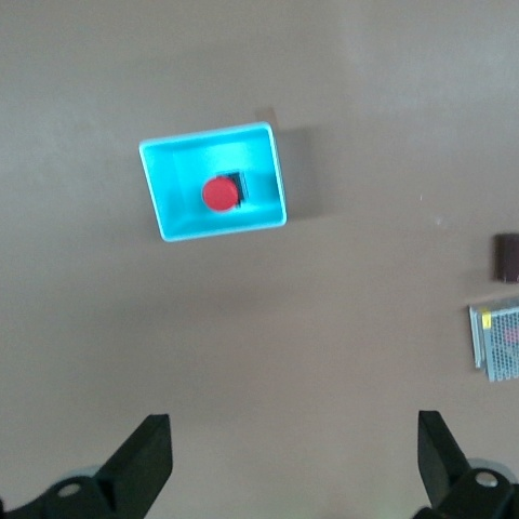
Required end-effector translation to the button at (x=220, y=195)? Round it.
0.10 m left / 0.11 m up / 0.30 m forward
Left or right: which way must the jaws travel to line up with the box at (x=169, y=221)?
left
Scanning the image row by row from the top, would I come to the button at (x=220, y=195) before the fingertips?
yes
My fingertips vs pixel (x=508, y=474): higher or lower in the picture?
higher
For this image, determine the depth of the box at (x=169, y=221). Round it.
approximately 0.49 m
